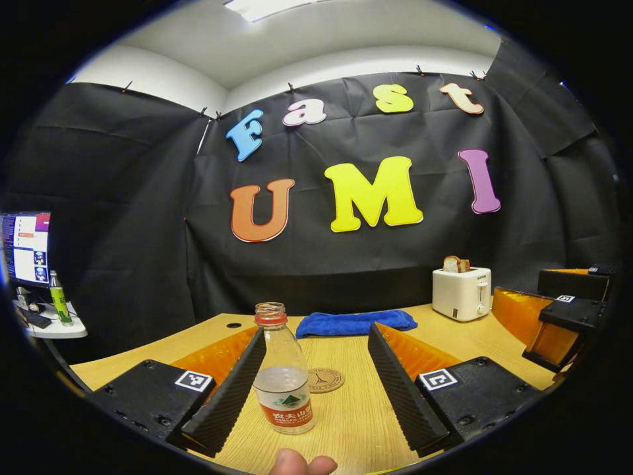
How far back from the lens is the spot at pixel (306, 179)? Its depth is about 0.756 meters.
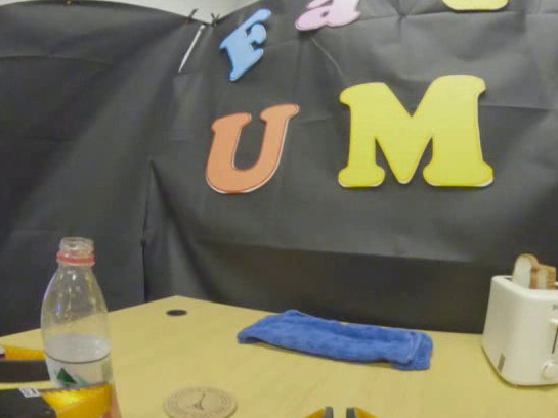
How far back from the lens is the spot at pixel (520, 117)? Its depth is about 0.508 meters.
